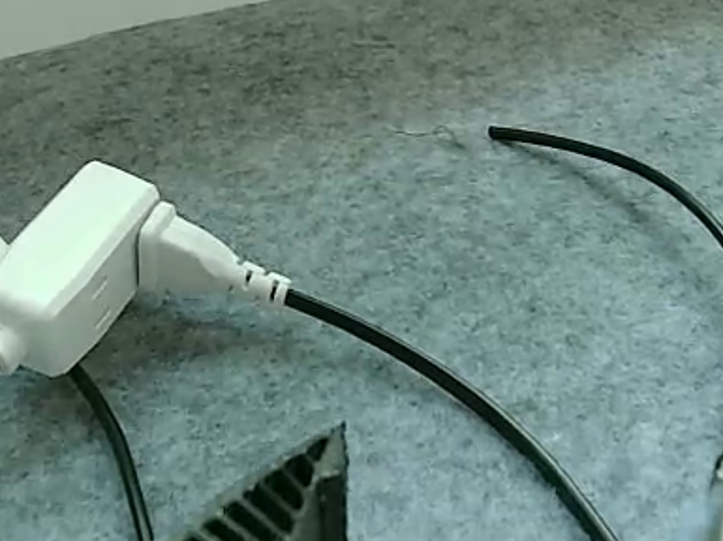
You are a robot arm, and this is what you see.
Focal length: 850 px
* **pixel (620, 100) depth (from camera):** 31.0 cm
* **pixel (464, 342) distance from lens:** 22.3 cm
* **depth of pixel (265, 278):** 21.6 cm
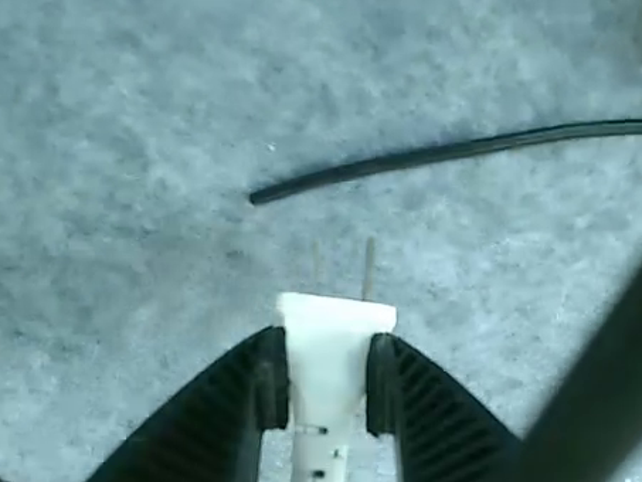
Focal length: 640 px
* **the white two-prong plug @ (330, 316) depth (from camera):** 13.1 cm
* **pixel (36, 163) distance from lens:** 15.6 cm
* **depth of pixel (445, 148):** 13.7 cm
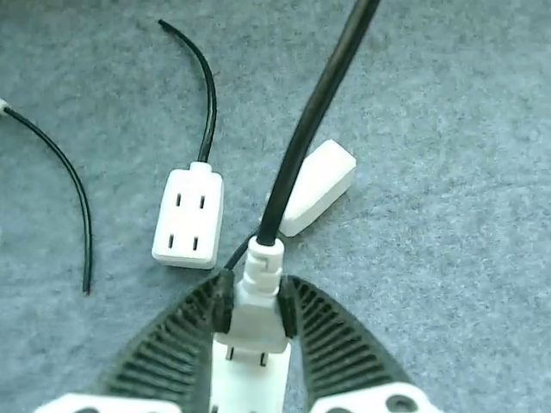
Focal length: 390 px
* **the white two-prong plug @ (252, 317) depth (from camera):** 11.8 cm
* **pixel (324, 51) distance from lens:** 26.0 cm
* **depth of pixel (283, 224):** 19.5 cm
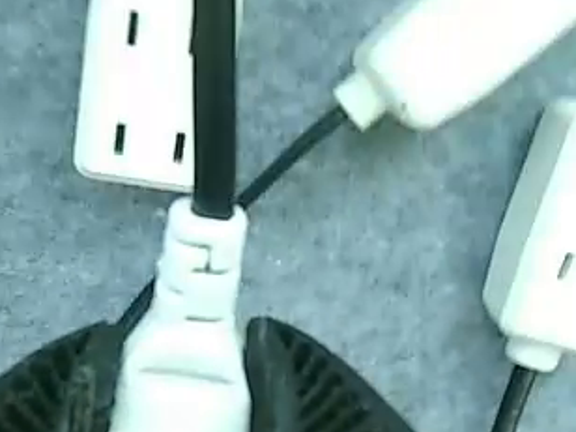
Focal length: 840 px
* **pixel (137, 277) depth (from camera):** 19.4 cm
* **pixel (561, 425) distance from lens:** 21.1 cm
* **depth of pixel (100, 88):** 16.1 cm
